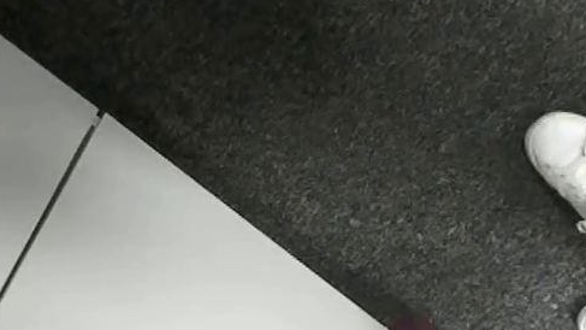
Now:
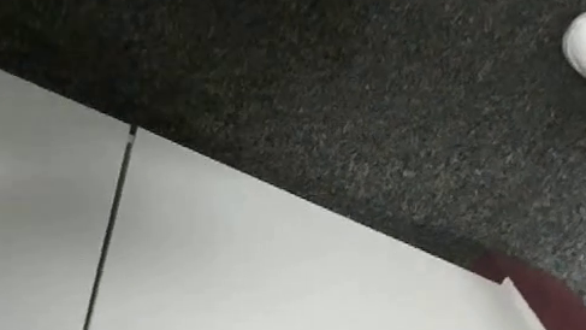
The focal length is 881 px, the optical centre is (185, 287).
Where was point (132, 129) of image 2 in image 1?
[99, 113]
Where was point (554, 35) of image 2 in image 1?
[519, 126]
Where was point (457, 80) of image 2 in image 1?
[421, 145]
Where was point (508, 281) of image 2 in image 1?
out of view
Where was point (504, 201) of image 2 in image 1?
[437, 270]
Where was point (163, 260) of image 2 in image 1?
[92, 251]
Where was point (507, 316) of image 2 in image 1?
out of view
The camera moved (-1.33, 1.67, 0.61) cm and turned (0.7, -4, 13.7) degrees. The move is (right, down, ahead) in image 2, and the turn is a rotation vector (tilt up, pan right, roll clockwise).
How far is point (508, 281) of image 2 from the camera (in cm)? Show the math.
Match in image 1: out of view, so can't triangulate
Depth ≈ 139.2 cm
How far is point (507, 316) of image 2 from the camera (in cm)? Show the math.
Match in image 1: out of view, so can't triangulate
Depth ≈ 123.0 cm
